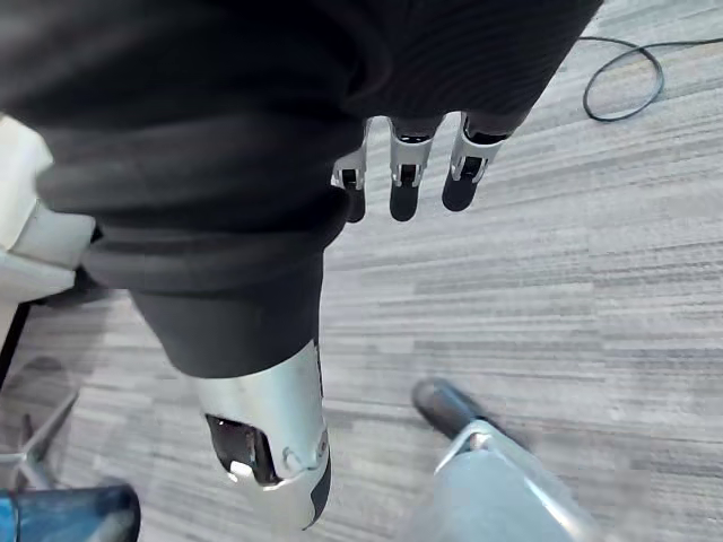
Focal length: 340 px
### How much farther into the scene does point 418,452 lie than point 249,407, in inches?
approximately 20.2 inches

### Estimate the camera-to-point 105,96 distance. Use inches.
approximately 1.5 inches

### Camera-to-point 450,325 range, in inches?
approximately 24.8 inches

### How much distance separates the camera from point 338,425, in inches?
approximately 26.1 inches

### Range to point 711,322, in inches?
approximately 18.6 inches

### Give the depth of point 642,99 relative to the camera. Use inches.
approximately 24.2 inches

